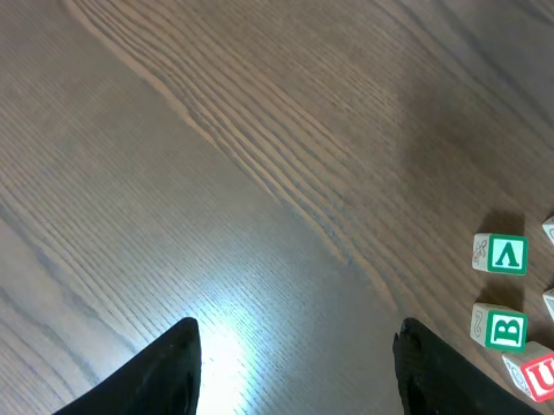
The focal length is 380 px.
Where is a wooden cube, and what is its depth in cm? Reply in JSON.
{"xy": [501, 249], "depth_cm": 29.4}
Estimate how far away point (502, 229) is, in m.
0.324
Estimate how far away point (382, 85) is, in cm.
34.2
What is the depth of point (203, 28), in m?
0.360
